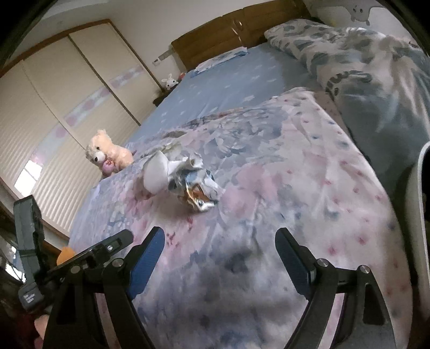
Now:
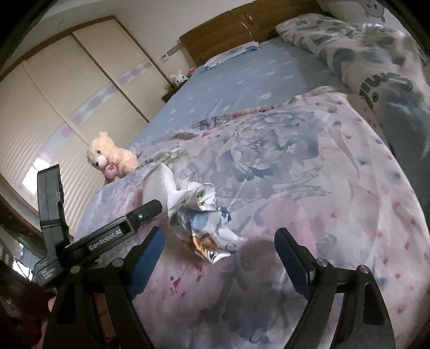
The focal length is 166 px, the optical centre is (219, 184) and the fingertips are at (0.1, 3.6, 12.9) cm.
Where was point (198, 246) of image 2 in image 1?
[190, 195]
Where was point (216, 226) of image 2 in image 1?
[203, 178]
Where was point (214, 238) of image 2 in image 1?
[201, 186]
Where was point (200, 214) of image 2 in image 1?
[191, 172]
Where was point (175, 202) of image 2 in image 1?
[173, 169]
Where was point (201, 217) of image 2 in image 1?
[193, 174]
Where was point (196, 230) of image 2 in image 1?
[189, 183]
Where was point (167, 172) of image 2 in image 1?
[164, 157]
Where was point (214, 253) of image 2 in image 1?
[201, 201]
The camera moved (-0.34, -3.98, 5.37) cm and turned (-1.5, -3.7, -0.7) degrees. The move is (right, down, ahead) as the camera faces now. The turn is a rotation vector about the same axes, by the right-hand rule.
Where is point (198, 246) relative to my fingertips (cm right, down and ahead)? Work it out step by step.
In image 1: (190, 195)
Lens distortion: small
Corrected for the turn = (190, 195) rotated by (1.5, 3.7, 0.7) degrees = (201, 190)
Parallax in y = 190 - 246 = -56 px
Pixels from centre = 190 - 184 = 6 px
Depth = (focal length · move down - pixels from centre · move ahead) / parallax = (166 · (-3.98) - 6 · 5.37) / (-56) = (-660.68 - 32.22) / (-56) = -692.9 / (-56) = 12.4 cm
Right of the camera ≈ -1.6 cm
Down from the camera ≈ 4.9 cm
Offset = (right, down, depth) - fingertips = (-1.6, 4.9, 12.4) - (0.1, 3.6, 12.9) = (-1.7, 1.3, -0.5) cm
Between the fingers? maybe
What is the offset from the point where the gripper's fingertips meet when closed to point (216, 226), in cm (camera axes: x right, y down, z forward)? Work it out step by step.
In image 1: (203, 178)
Lens distortion: small
Corrected for the turn = (203, 178) rotated by (1.5, 3.7, 0.7) degrees = (214, 174)
Parallax in y = 174 - 226 = -52 px
Pixels from centre = 174 - 184 = -10 px
Depth = (focal length · move down - pixels from centre · move ahead) / parallax = (166 · (-3.98) - (-10) · 5.37) / (-52) = (-660.68 - (-53.7)) / (-52) = -606.98 / (-52) = 11.7 cm
Right of the camera = (x - centre x) · depth / focal length = (216 - 219) · 11.7 / 166 = -0.2 cm
Down from the camera = (y - centre y) · depth / focal length = (226 - 184) · 11.7 / 166 = 3.0 cm
Offset = (right, down, depth) - fingertips = (-0.2, 3.0, 11.7) - (0.1, 3.6, 12.9) = (-0.3, -0.6, -1.2) cm
Between the fingers? yes
